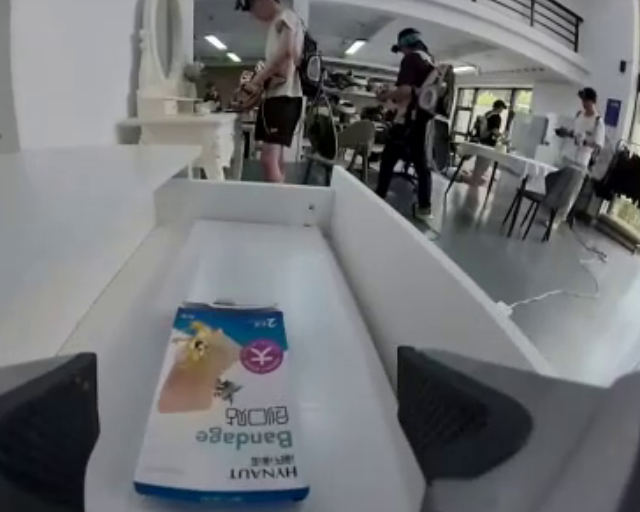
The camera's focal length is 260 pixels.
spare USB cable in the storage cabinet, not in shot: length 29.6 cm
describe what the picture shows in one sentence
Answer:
A gripper's two dark fingers are over an open white drawer holding a bandage box, with several people, tables and chairs in a bright indoor space behind it.
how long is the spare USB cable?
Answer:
The spare USB cable is 29.6 cm long.
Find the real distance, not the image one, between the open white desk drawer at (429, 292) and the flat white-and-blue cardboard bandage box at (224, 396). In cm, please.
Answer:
14.8
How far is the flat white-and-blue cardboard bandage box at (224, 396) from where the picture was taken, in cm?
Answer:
14.4
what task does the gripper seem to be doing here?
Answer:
It seems to be picking up or placing a small package in an open white drawer.
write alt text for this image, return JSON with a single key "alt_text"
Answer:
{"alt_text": "Wrist camera view of a bandage box lying in an open white drawer between two dark gripper fingers, with people standing in a bright room behind"}
